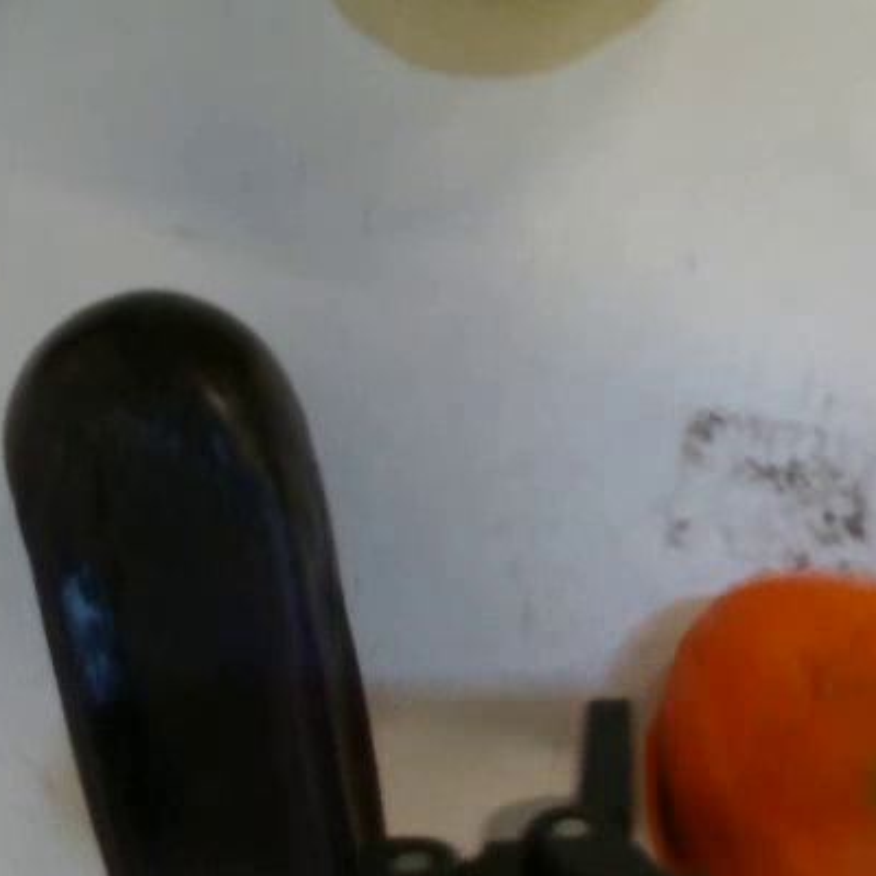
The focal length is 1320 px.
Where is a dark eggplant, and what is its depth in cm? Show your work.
Position in the image: (158, 447)
Endpoints: (63, 699), (349, 632)
Span in the image = √((349 - 63)² + (699 - 632)²) = 294 px
Physical span ≈ 3.9 cm
Depth = focal length · physical span / span in the image = 1320 · 3.9 / 294 = 17.5 cm
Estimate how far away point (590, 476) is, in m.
0.219
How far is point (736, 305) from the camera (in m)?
0.223
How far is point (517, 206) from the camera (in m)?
0.221
